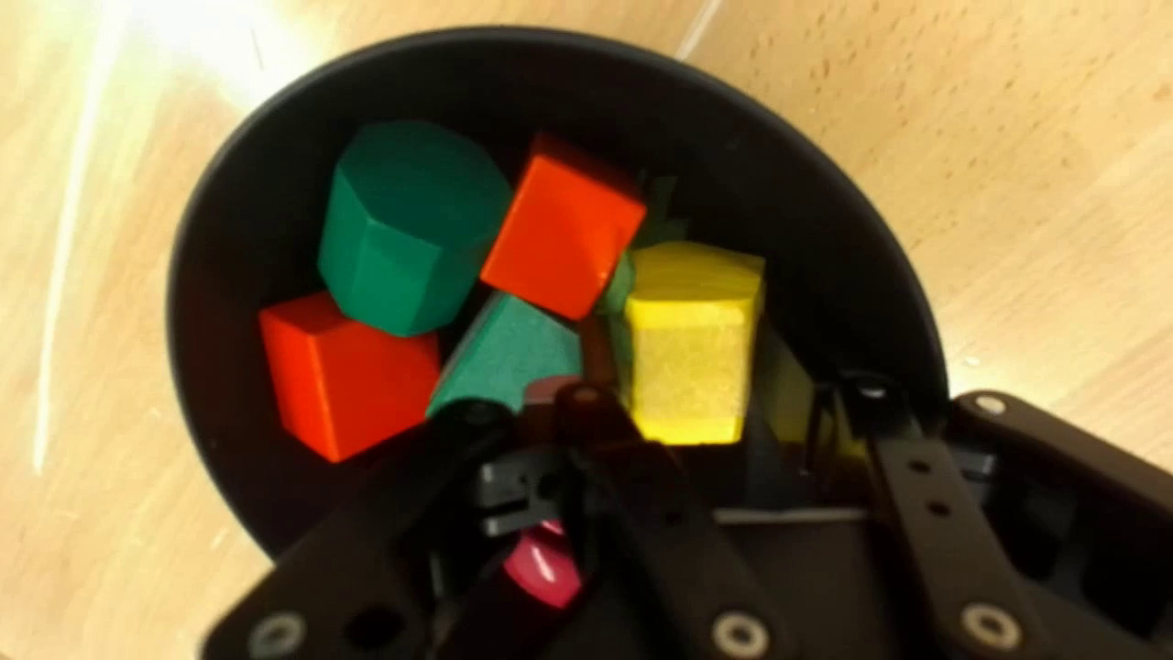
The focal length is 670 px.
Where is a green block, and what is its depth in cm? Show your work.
Position in the image: (422, 193)
Opposite edges: (365, 322), (446, 129)
Span in pixels = √((446 - 365)² + (322 - 129)²) = 209 px
Physical span ≈ 4.8 cm
Depth = focal length × physical span / span in pixels = 670 × 4.8 / 209 = 15.4 cm
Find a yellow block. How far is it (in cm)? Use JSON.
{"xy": [698, 291], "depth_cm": 15.1}
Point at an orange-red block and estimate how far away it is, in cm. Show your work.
Position in the image: (356, 374)
Opposite edges: (275, 389), (438, 352)
Span in pixels = √((438 - 275)² + (389 - 352)²) = 167 px
Physical span ≈ 4.2 cm
Depth = focal length × physical span / span in pixels = 670 × 4.2 / 167 = 16.9 cm
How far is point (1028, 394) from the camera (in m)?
0.188
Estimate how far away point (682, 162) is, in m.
0.158
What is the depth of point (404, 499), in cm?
9.5
